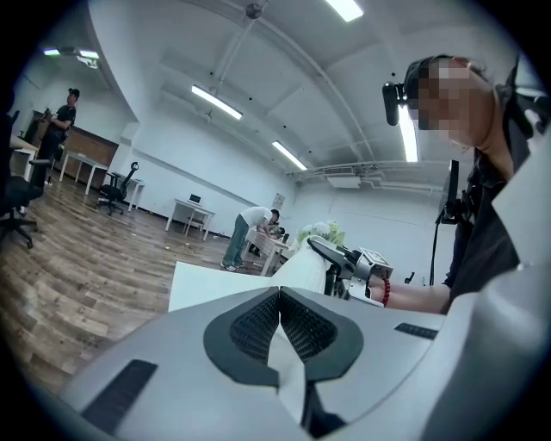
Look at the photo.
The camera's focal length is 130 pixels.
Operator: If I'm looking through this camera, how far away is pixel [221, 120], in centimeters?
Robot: It's about 300.6 cm away.
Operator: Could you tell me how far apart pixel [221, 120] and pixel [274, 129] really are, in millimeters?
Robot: Estimated: 1606 mm.
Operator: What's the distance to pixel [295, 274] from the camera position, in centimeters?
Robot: That's 18.3 cm.
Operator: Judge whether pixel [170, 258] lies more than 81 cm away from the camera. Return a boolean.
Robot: True
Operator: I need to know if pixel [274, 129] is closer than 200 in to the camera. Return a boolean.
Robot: True
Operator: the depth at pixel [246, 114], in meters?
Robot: Around 2.751 m.
